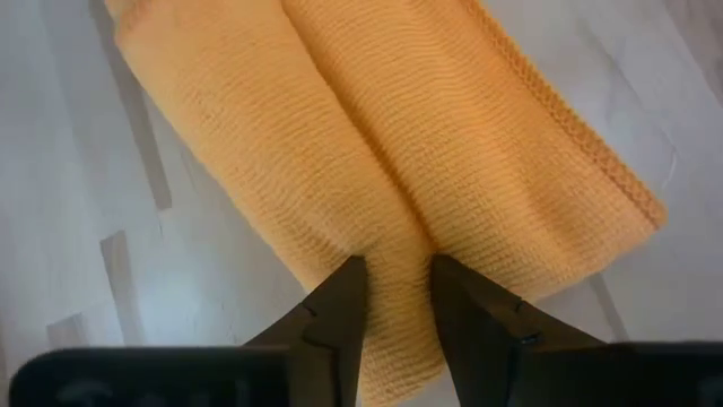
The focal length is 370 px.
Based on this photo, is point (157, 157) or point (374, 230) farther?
point (157, 157)

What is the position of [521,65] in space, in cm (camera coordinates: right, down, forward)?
(4.7, -4.2, 10.8)

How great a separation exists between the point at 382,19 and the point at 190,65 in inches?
2.54

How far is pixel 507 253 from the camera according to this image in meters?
0.100

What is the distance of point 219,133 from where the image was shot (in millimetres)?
117

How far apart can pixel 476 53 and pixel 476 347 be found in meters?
0.085

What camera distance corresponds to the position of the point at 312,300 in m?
0.074

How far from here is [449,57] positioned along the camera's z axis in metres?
0.111

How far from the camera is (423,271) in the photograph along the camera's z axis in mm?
106

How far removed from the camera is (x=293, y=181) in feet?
0.359

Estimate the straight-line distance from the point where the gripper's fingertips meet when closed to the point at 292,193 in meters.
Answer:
0.039

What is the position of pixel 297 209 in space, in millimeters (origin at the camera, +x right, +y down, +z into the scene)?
(-20, 1, 110)

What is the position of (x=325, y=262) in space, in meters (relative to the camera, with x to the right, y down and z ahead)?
(-0.011, 0.017, 0.110)

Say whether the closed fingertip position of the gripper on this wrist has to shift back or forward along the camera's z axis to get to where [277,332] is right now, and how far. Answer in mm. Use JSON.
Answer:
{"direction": "back", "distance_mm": 48}

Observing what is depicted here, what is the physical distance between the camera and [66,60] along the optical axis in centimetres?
16.7

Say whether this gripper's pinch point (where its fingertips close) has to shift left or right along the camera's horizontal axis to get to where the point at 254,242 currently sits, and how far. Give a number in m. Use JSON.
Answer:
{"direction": "left", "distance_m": 0.050}

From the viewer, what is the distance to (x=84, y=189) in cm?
16.0

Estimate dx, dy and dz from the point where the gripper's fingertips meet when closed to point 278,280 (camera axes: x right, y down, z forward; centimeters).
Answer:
(-4.1, 0.9, 2.2)

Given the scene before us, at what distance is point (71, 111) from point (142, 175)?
5.3 cm

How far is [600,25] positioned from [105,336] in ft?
0.699

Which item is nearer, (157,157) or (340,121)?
(340,121)

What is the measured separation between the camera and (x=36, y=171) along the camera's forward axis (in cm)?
16.9

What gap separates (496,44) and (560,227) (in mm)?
58

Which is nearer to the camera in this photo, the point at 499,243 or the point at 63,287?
the point at 499,243

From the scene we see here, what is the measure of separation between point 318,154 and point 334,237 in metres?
0.025
